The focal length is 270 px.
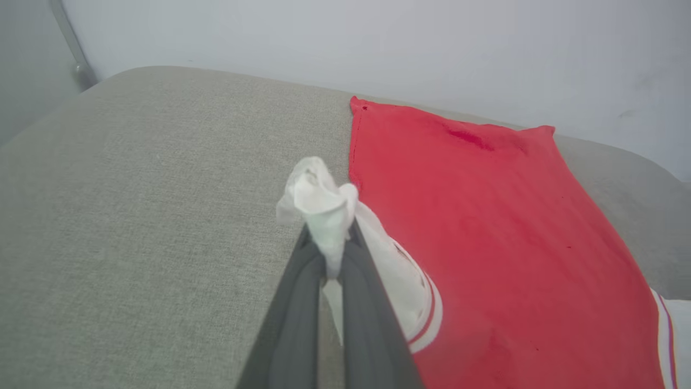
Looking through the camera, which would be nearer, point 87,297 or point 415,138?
point 87,297

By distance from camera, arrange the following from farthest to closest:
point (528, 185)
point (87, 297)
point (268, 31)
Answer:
point (268, 31) > point (528, 185) > point (87, 297)

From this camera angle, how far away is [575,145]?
47.1 cm

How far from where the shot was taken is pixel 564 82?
61.8 cm

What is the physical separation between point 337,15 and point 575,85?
59.9 centimetres

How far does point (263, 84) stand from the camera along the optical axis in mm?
447

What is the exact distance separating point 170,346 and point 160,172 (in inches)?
6.67

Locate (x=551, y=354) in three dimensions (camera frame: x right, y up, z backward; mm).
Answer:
(167, -136, -201)

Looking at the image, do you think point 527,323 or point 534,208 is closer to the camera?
point 527,323

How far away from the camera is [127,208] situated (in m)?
0.234

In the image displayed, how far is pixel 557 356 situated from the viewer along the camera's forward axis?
200 millimetres

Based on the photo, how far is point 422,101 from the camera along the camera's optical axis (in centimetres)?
67.1

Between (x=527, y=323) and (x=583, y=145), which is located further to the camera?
(x=583, y=145)

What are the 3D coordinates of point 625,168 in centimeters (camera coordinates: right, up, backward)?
(50.8, 3.1, -44.8)

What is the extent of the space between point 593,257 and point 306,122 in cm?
37.4

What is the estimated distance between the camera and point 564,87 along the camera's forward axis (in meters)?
0.627

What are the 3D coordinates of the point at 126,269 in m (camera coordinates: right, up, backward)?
(-0.171, -0.066, -0.200)

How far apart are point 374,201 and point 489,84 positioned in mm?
548

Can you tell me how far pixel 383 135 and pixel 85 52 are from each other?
80.6 centimetres

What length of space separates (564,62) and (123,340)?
0.877m

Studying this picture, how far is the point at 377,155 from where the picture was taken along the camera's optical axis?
336mm

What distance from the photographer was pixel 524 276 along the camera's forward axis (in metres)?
0.246

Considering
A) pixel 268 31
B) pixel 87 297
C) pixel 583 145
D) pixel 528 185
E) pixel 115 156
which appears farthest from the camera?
pixel 268 31
